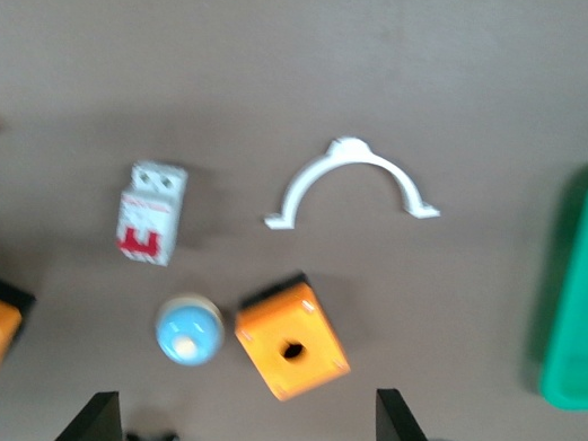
In this image, the depth of the spot at [449, 426] is roughly 493 mm.
The z-distance from the camera to the spot at [501, 115] is 392 mm.
Straight-line distance, the spot at [430, 389] to the spot at [501, 115]: 292 mm.
